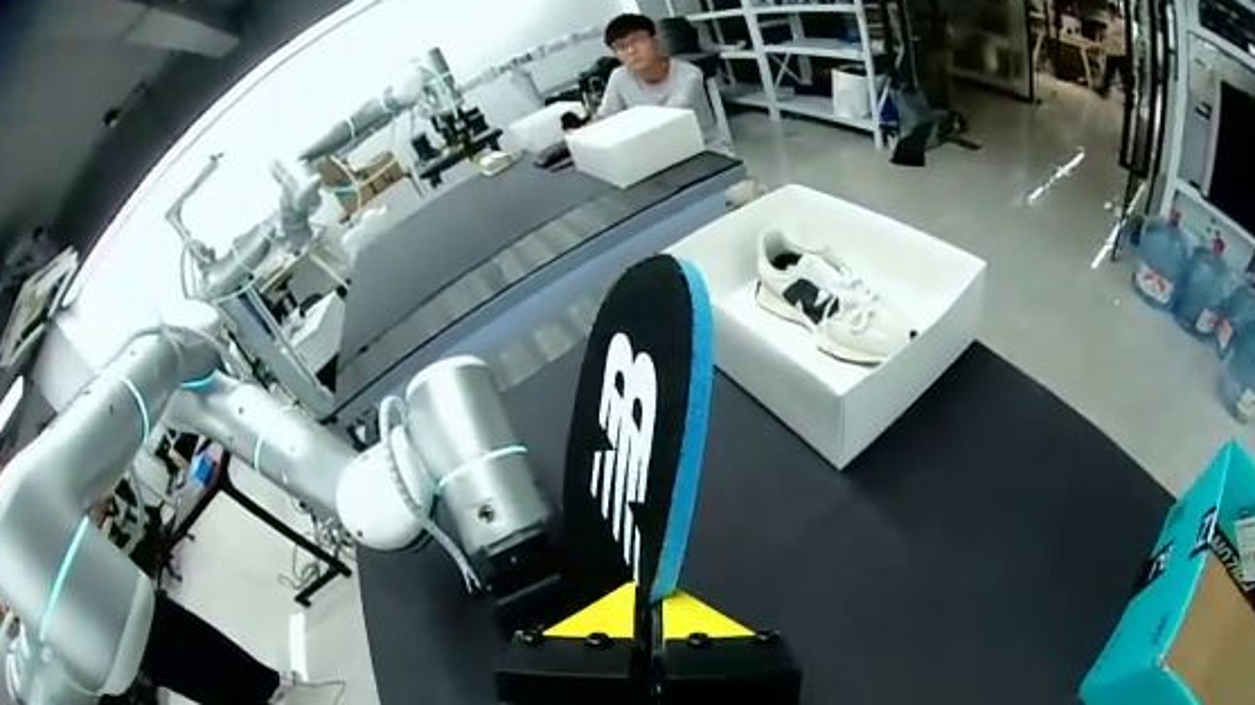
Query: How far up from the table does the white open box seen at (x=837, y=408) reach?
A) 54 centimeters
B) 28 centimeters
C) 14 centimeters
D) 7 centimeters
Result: C
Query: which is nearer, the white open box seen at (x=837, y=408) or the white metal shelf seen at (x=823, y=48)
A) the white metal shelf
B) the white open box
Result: B
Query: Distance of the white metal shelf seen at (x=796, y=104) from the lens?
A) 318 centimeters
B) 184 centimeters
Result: A
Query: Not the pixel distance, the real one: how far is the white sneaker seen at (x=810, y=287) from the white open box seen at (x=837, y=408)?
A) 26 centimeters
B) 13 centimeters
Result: A
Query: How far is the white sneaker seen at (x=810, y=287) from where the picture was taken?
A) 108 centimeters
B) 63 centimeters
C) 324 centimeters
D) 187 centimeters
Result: B
